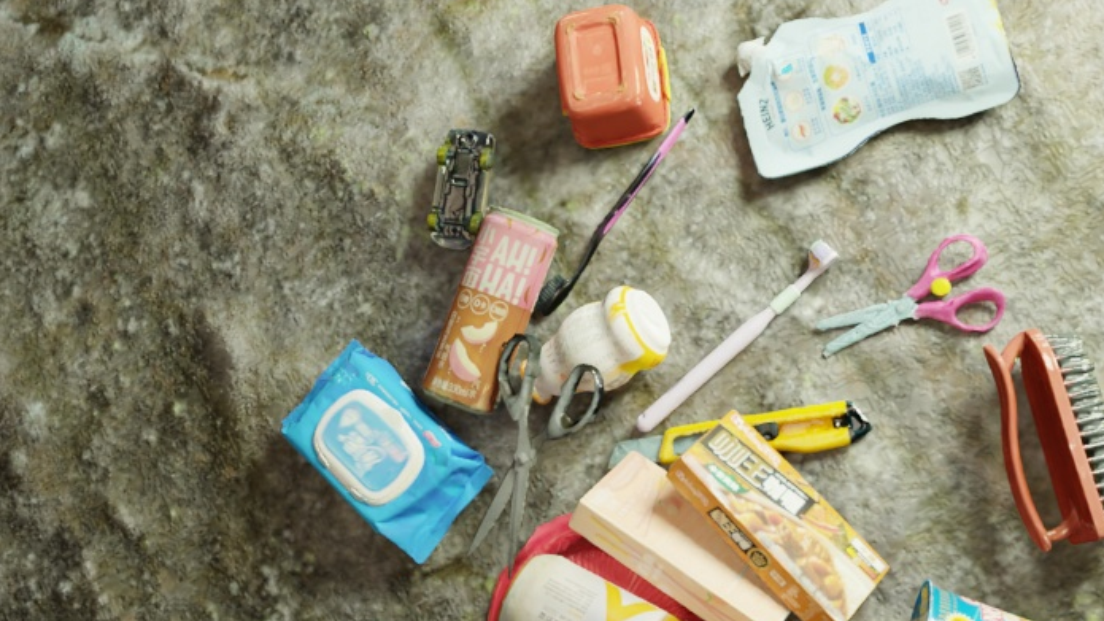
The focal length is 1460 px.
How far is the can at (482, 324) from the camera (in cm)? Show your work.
Opposite edges: (527, 216), (455, 406)
True span parallel to the image plane ≈ 14.9 cm
Span in the image = √((527 - 455)² + (406 - 216)²) = 203 px
Depth = focal length · true span / span in the image = 1460 · 14.9 / 203 = 107.2 cm
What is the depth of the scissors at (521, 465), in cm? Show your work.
Opposite edges: (582, 364), (508, 565)
True span parallel to the image plane ≈ 15.1 cm
Span in the image = √((582 - 508)² + (565 - 364)²) = 214 px
Depth = focal length · true span / span in the image = 1460 · 15.1 / 214 = 103.0 cm
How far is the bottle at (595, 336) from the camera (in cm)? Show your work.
Opposite edges: (535, 393), (665, 314)
True span parallel to the image plane ≈ 11.0 cm
Span in the image = √((665 - 535)² + (393 - 314)²) = 152 px
Depth = focal length · true span / span in the image = 1460 · 11.0 / 152 = 105.7 cm
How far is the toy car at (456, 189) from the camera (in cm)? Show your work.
Opposite edges: (469, 129), (450, 249)
True span parallel to the image plane ≈ 9.2 cm
Span in the image = √((469 - 450)² + (249 - 129)²) = 121 px
Depth = focal length · true span / span in the image = 1460 · 9.2 / 121 = 111.0 cm
